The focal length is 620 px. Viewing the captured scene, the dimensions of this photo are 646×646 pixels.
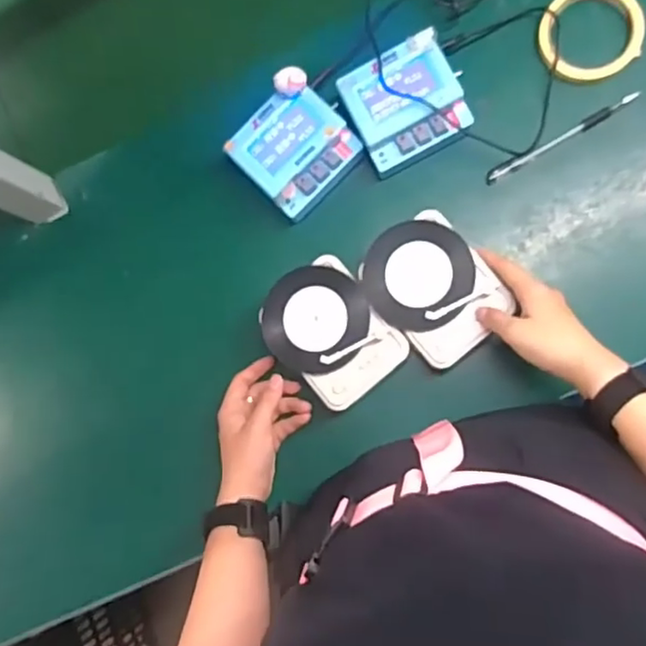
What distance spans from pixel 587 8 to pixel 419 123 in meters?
0.200

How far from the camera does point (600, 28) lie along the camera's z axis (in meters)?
0.595

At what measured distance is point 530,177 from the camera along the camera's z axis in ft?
1.983

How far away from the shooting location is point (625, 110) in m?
0.591

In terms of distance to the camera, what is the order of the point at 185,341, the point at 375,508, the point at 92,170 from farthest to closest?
the point at 185,341, the point at 92,170, the point at 375,508

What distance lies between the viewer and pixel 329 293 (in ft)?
1.925

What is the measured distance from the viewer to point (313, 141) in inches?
23.65

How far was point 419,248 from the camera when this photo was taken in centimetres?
57.3

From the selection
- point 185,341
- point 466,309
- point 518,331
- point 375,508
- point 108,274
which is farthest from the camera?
point 185,341

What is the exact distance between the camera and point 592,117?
1.956 ft

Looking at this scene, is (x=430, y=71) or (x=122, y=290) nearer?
(x=430, y=71)

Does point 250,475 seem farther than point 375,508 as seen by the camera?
Yes

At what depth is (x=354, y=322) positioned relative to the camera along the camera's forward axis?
0.582 metres

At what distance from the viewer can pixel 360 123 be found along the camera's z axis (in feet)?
1.953

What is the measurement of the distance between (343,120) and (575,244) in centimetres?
25.5

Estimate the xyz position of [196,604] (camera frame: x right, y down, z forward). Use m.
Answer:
(-0.099, 0.221, 0.486)

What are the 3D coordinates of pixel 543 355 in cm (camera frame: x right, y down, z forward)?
(17.7, 2.6, 49.7)

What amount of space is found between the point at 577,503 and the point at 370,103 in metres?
0.401

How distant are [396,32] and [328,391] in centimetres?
36.8

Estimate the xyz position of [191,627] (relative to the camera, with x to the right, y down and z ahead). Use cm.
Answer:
(-10.1, 23.4, 47.5)

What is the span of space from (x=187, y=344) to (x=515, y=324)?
1.676 feet

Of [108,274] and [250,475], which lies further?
[108,274]

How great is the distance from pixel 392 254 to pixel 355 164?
4.31 inches
